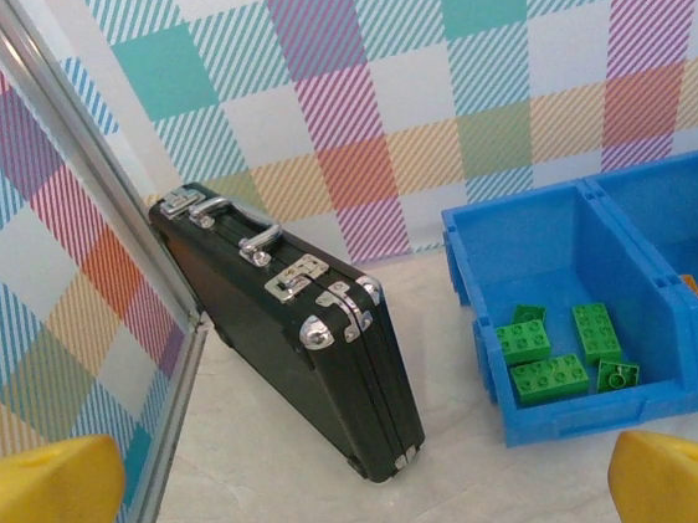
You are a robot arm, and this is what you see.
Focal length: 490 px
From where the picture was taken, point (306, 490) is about 44.5 centimetres away.
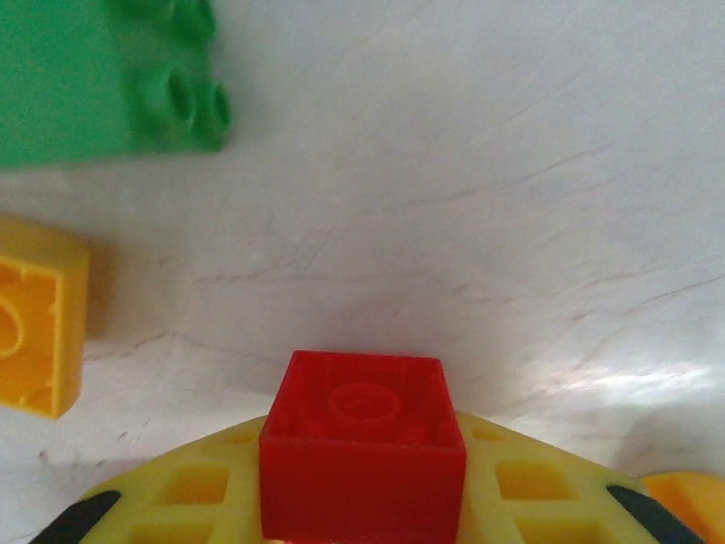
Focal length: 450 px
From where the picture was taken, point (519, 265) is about 9.2 centimetres away.
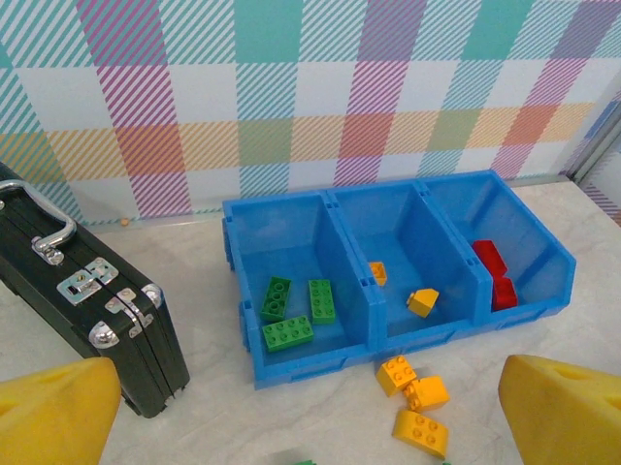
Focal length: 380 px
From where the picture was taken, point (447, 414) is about 47.8 centimetres away.
